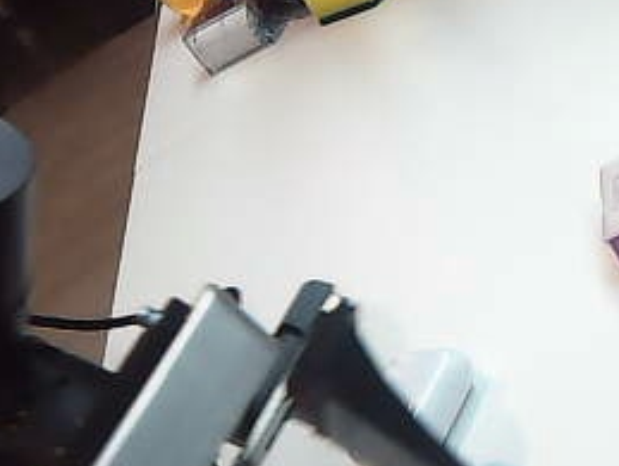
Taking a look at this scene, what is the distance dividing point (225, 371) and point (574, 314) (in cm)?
21.2

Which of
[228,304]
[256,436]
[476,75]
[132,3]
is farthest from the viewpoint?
[132,3]

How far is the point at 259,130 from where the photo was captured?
0.841 m

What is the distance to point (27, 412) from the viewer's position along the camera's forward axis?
0.335 meters

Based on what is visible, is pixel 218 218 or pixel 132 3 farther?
pixel 132 3

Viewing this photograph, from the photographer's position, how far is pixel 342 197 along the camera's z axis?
65.4 centimetres

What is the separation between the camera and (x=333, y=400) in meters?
0.323

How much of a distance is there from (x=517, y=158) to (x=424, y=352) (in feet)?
0.517

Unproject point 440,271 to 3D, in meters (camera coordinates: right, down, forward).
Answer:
(0.063, 0.018, 0.524)

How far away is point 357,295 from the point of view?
1.818ft

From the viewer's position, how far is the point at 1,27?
4.934 meters

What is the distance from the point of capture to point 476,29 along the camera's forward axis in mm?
739

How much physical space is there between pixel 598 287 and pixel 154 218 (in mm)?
444

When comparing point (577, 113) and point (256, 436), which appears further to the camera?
point (577, 113)

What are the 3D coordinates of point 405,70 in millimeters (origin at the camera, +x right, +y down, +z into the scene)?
(66, -113, 759)

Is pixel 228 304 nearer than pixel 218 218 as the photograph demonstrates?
Yes

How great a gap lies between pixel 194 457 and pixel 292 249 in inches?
15.14

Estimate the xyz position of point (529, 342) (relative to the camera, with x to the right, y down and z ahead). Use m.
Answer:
(0.090, 0.045, 0.439)

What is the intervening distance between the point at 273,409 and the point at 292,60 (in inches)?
24.54

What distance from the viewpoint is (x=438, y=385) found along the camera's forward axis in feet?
1.401

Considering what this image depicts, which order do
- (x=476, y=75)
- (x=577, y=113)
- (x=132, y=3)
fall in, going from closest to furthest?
(x=577, y=113) < (x=476, y=75) < (x=132, y=3)

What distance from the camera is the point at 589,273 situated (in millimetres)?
449

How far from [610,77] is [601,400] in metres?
0.243
